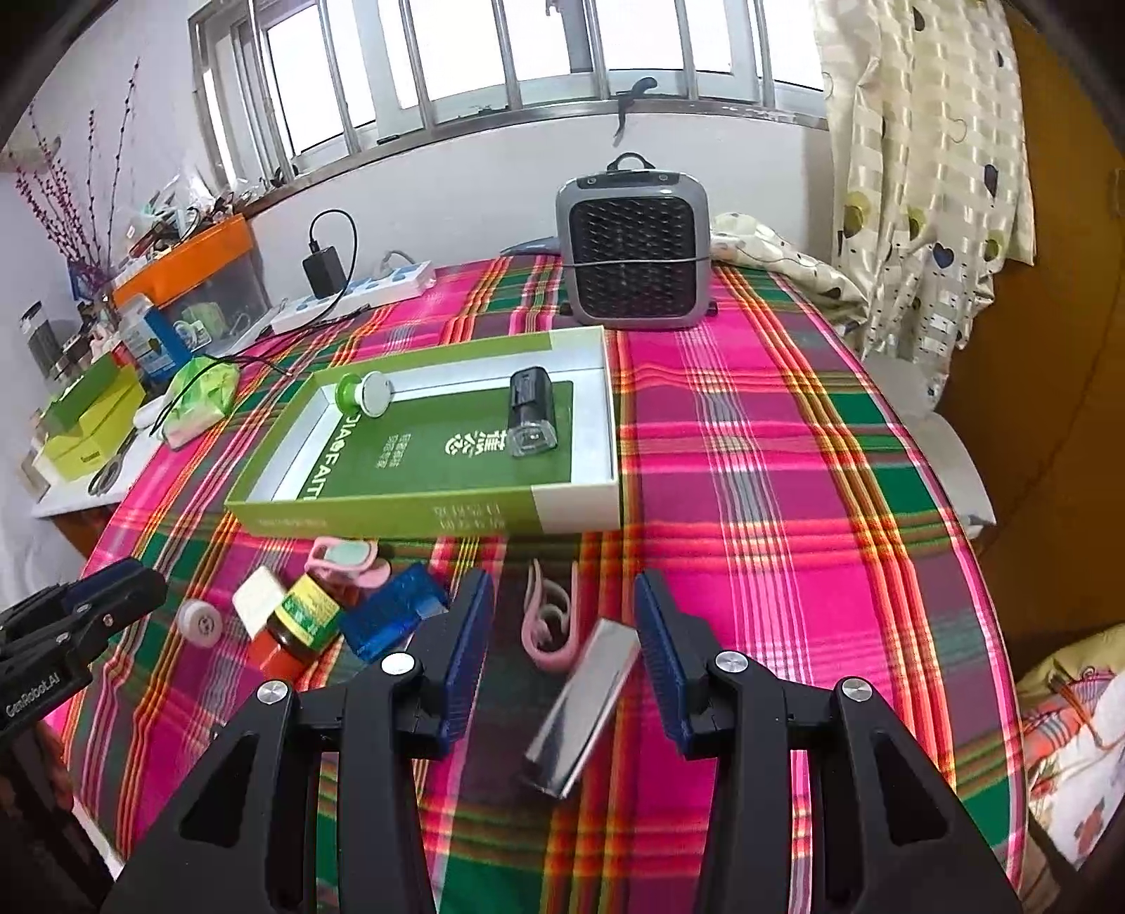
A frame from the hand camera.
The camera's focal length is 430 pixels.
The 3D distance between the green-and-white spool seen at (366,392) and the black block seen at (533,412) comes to 13.5 cm.
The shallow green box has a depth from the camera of 20.3 cm.
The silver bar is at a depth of 14.2 cm.
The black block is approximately 2.6 cm in width.
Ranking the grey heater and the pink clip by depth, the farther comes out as the grey heater.
